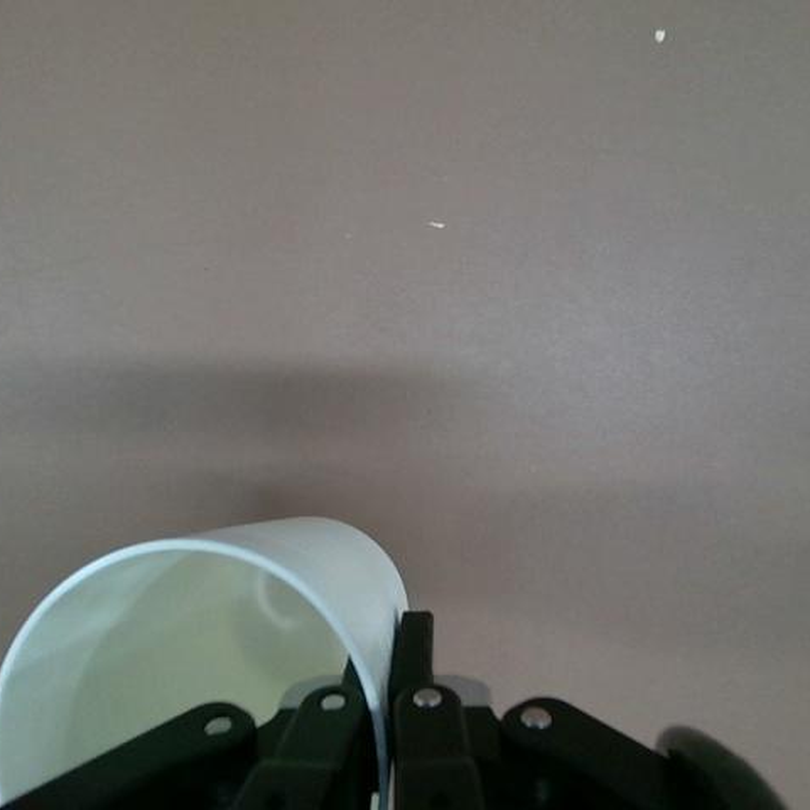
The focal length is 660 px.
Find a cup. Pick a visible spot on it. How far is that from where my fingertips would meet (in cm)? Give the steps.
Where the fingertips would meet: pixel (394, 645), depth ≈ 16.4 cm
Cup: pixel (237, 615), depth ≈ 21.5 cm
Forward = object depth − fingertip depth = 21.5 − 16.4 = 5.1 cm
Right of the fingertips ≈ -5.6 cm
Down from the fingertips ≈ 0.9 cm
Straight-line distance = √(forward² + right² + down²) = √(5.1² + (-5.6)² + 0.9²) = 7.6 cm
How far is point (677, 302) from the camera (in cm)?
28.7
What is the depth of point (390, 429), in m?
0.29
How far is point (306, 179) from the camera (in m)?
0.28
